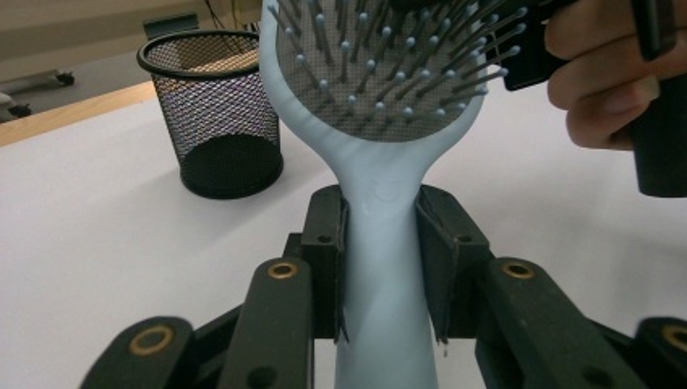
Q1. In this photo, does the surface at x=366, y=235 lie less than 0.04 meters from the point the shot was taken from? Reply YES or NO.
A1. NO

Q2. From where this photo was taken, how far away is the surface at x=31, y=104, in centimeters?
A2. 151.0 centimeters

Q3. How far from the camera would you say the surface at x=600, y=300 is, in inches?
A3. 8.1 inches

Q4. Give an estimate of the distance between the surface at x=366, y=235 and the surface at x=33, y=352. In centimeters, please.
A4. 19.4 centimeters

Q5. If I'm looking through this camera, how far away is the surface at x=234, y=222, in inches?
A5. 9.6 inches

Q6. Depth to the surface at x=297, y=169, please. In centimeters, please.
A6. 29.4 centimeters

